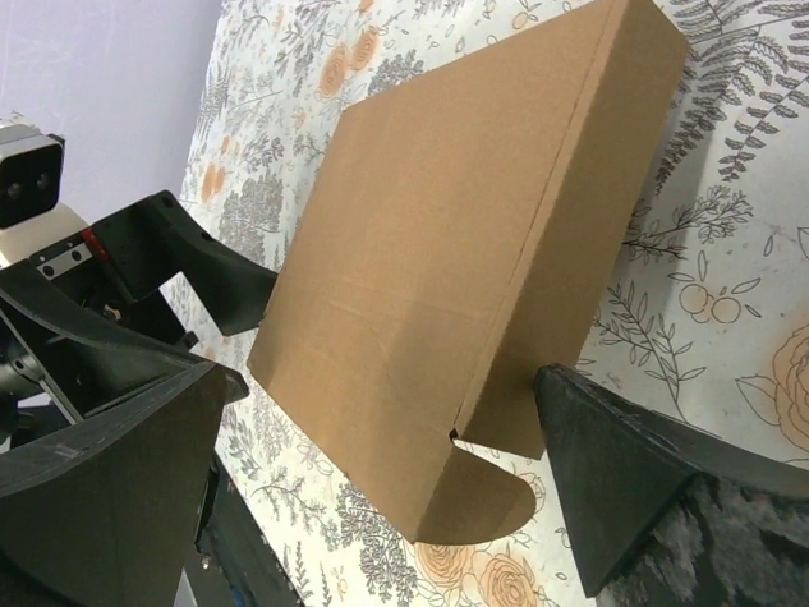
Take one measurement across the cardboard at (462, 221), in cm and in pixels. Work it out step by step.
Actual span ≈ 15.6 cm
Endpoints: (369, 499), (528, 29)
Span in the image = √((528 - 369)² + (499 - 29)²) = 496 px
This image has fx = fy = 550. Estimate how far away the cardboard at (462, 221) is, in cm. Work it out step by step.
Depth = focal length · actual span / span in the image = 550 · 15.6 / 496 = 17.3 cm
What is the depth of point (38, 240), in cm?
29.0
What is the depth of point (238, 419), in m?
0.468
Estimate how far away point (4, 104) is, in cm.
64.7
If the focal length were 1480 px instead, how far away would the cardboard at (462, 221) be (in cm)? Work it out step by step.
Depth = focal length · actual span / span in the image = 1480 · 15.6 / 496 = 46.5 cm
